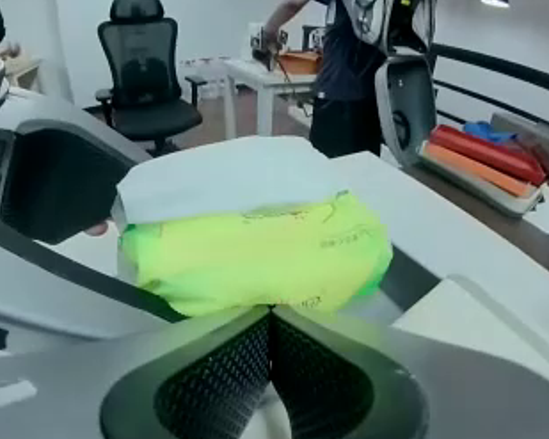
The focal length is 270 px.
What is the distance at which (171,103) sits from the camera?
1629 millimetres

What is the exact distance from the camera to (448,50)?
1.211 m

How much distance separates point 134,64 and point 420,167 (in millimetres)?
1775

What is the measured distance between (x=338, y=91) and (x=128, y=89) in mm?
1379

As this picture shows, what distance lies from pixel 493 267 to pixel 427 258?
0.293 ft

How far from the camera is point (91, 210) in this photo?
0.434 ft

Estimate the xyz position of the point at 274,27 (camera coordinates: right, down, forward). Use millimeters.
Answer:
(2, -735, 867)

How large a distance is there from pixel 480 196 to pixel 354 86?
709 millimetres

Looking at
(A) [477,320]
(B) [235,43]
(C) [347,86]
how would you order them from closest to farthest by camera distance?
(A) [477,320], (C) [347,86], (B) [235,43]

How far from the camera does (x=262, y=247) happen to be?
10.4 centimetres

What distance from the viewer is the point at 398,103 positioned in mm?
944

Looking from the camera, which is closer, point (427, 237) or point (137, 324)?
point (137, 324)

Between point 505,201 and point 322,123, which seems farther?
point 322,123

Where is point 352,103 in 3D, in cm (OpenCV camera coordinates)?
(30.9, -44.4, 95.5)

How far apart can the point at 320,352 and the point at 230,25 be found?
389.0 centimetres

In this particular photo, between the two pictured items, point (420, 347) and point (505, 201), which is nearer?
point (420, 347)

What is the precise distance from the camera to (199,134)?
2.349 meters

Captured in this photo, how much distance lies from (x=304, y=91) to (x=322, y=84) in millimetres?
134

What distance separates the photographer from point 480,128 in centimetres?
49.1

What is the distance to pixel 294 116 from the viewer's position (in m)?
2.773

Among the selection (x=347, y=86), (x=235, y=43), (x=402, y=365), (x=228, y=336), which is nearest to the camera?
(x=402, y=365)

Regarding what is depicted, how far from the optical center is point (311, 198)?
0.124m

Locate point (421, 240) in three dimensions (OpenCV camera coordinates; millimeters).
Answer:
(181, 30, 309)
